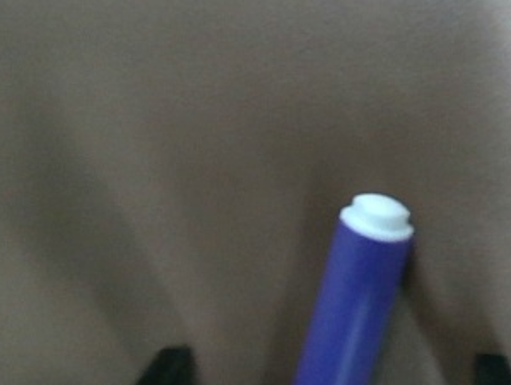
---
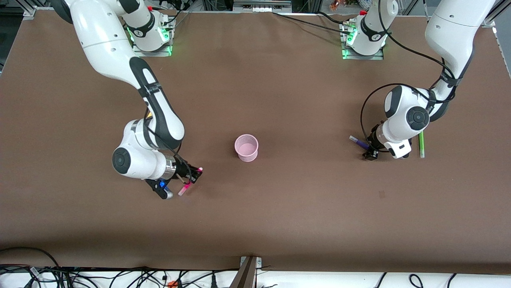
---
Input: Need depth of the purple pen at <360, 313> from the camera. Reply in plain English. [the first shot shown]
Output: About 12.6 cm.
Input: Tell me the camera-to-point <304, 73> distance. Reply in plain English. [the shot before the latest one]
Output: Its depth is about 13.2 cm.
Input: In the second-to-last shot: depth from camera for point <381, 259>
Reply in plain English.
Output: The camera is 12.4 cm from point <381, 259>.
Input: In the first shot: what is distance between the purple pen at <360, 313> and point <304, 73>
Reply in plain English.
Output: It's about 4.8 cm.
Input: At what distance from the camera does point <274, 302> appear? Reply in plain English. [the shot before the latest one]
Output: Estimated at 14.6 cm.
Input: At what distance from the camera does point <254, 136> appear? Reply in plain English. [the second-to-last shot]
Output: The depth is 13.8 cm.
